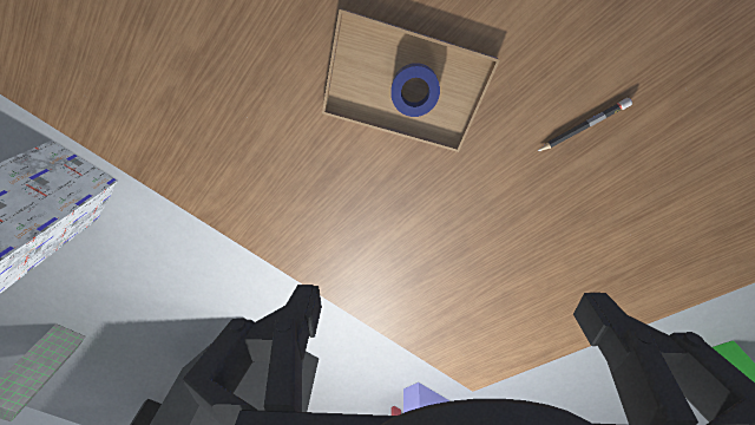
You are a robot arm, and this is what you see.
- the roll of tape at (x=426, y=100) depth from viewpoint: 36.2 centimetres
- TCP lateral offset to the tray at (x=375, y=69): left 4.0 centimetres
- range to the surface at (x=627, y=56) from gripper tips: 38.3 centimetres
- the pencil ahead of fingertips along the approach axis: 29.6 centimetres
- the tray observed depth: 36.3 centimetres
